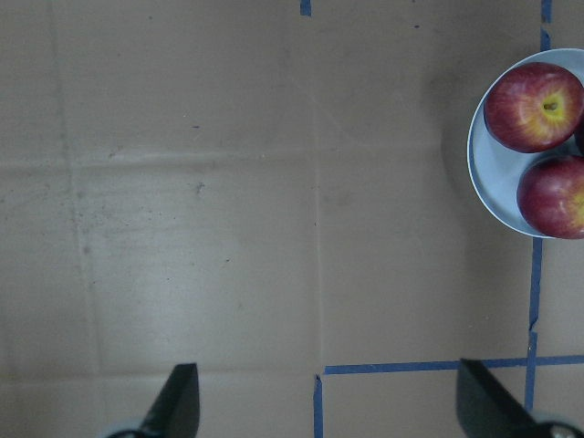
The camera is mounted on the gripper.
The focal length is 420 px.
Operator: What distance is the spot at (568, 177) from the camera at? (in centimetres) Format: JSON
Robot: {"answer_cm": 37.3}
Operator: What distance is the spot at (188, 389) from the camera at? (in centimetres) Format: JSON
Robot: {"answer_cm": 13.2}
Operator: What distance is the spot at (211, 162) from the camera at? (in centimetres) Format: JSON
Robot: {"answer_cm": 43.2}
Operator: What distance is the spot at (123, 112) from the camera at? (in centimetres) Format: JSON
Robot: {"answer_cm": 42.5}
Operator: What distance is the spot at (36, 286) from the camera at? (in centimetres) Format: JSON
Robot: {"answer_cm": 44.8}
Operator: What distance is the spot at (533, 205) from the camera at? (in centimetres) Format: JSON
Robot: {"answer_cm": 39.4}
